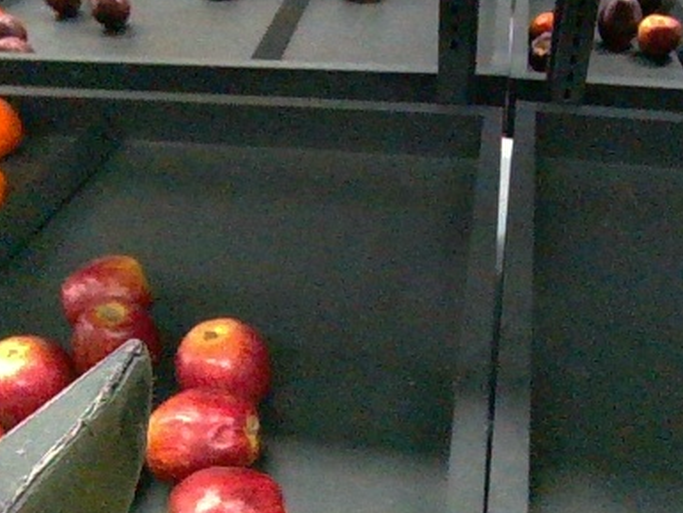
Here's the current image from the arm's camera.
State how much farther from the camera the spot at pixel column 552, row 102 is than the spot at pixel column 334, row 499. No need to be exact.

roughly 37 cm

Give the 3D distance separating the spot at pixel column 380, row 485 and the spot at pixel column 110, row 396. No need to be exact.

roughly 48 cm

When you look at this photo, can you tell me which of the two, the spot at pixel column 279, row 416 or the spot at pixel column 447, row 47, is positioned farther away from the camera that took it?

the spot at pixel column 447, row 47

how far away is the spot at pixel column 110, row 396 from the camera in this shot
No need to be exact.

roughly 9 cm

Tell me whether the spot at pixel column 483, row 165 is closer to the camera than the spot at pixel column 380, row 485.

nope

